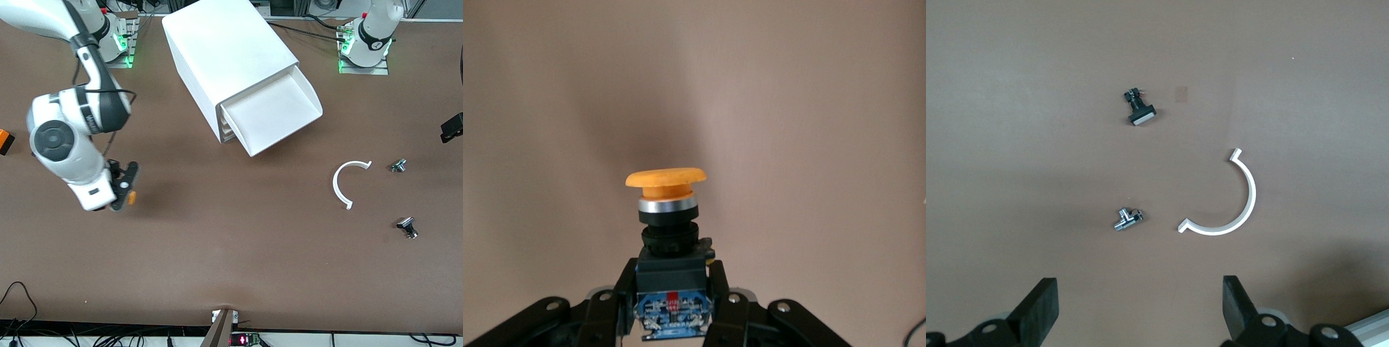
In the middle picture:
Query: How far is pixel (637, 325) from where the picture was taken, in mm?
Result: 391mm
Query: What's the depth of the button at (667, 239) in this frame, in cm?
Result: 13.5cm
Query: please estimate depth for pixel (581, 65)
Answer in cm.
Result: 31.4cm
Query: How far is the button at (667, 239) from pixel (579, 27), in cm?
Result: 28.2cm
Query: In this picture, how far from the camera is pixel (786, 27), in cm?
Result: 31.0cm
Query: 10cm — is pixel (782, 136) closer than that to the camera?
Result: No
